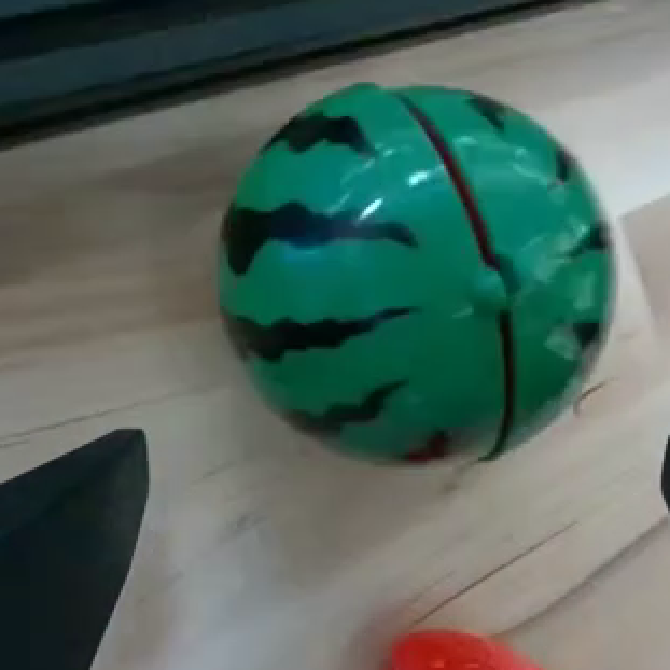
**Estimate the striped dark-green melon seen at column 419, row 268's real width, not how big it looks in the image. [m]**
0.059m

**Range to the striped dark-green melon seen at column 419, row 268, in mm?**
91mm

